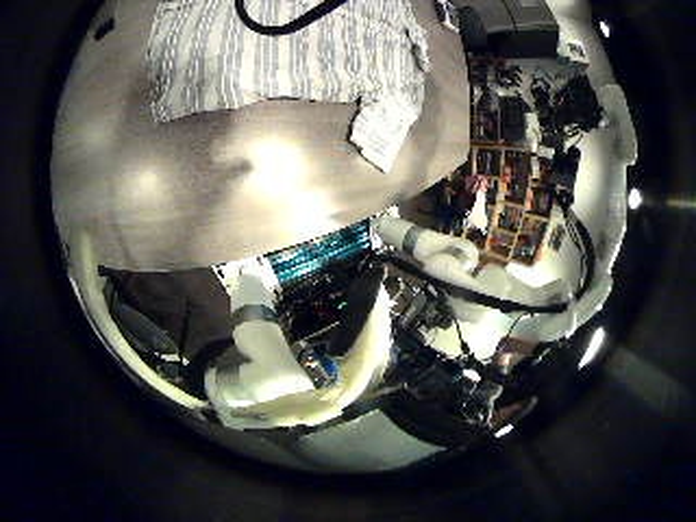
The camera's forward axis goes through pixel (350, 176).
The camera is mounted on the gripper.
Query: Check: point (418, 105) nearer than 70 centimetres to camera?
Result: yep
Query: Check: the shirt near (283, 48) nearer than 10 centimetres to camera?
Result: nope
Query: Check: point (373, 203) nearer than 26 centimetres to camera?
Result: nope
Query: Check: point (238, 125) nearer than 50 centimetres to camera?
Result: yep
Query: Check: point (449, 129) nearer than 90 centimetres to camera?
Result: yep
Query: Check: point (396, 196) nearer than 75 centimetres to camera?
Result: yep
